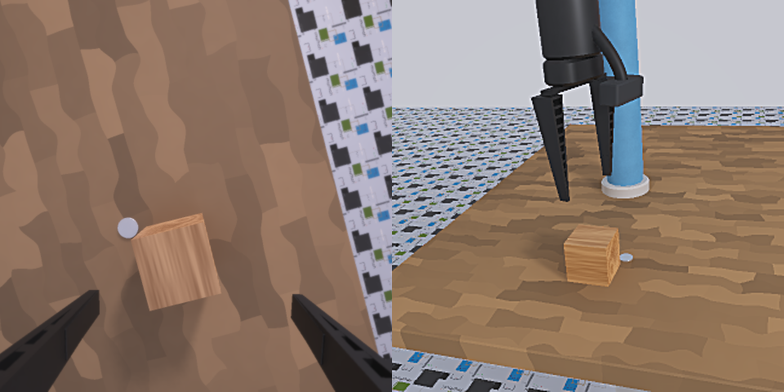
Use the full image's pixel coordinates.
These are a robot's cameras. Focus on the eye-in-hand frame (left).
3D dist point x=29, y=200 to the coin @ x=127, y=228 = 100 millimetres
depth to the block @ x=175, y=262 = 188 millimetres
closer to viewer point x=329, y=66 vs the coin @ x=127, y=228 = the coin @ x=127, y=228
range to point x=189, y=109 = 237 millimetres
point-to-point distance point x=189, y=109–the block @ x=175, y=262 = 145 millimetres
